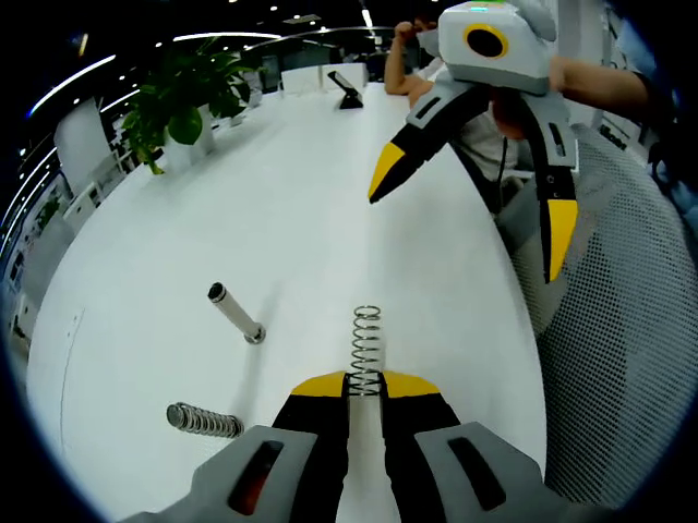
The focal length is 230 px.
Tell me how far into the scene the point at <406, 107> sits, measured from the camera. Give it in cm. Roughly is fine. 60
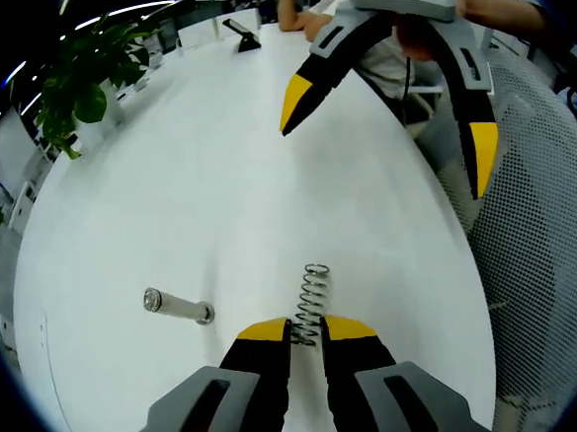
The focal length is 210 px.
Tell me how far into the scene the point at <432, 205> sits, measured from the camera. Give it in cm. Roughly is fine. 15
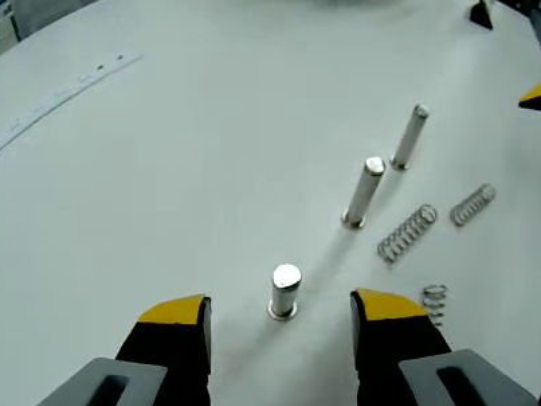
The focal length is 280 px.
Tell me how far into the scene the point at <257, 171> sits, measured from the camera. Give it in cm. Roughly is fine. 22
